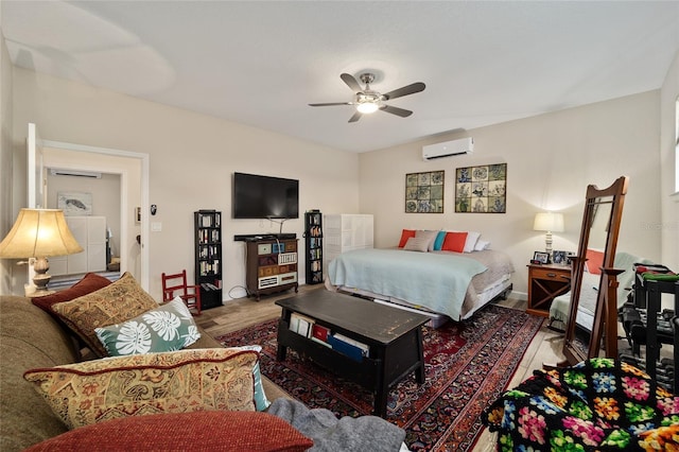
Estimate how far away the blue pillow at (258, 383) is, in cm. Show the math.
Edge pixels: (240, 346), (267, 408)
Physical size ≈ 23.2 cm
Apparent size = √((267 - 240)² + (408 - 346)²) = 68 px
Focal length ≈ 280 px
Distance = focal length × physical size / apparent size = 280 × 23.2 / 68 = 95.5 cm
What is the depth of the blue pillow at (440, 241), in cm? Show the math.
Edge pixels: (442, 230), (436, 250)
Physical size ≈ 32.9 cm
Apparent size = √((442 - 436)² + (250 - 230)²) = 21 px
Distance = focal length × physical size / apparent size = 280 × 32.9 / 21 = 438.7 cm
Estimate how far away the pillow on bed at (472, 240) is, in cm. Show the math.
Edge pixels: (474, 231), (469, 252)
Physical size ≈ 32.0 cm
Apparent size = √((474 - 469)² + (252 - 231)²) = 22 px
Distance = focal length × physical size / apparent size = 280 × 32.0 / 22 = 407.3 cm
